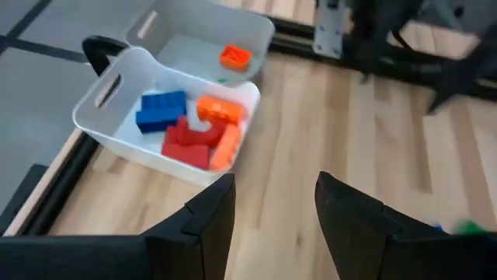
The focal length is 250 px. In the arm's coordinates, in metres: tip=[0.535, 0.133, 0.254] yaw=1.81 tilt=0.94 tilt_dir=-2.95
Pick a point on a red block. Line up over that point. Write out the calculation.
Red block: pixel (192, 155)
Spot straight below the gripper: (250, 265)
Gap right in the image ~ -0.077 m
Gap up in the image ~ 0.124 m
Image right, in the arm's axes = (cos(yaw), sin(yaw)) = (cos(1.81), sin(1.81)) = (-0.237, 0.972)
Image up, in the arm's axes = (-sin(yaw), cos(yaw)) = (-0.972, -0.237)
Move = gap right * image right + gap up * image up = -0.077 * (-0.237, 0.972) + 0.124 * (-0.972, -0.237) = (-0.102, -0.104) m
Target = tip + move = (0.535, 0.133) + (-0.102, -0.104) = (0.433, 0.029) m
Length of the move = sqrt((-0.102)**2 + (-0.104)**2) = 0.146 m
Lined up already (within 0.02 m)? 0.146 >= 0.02, so no
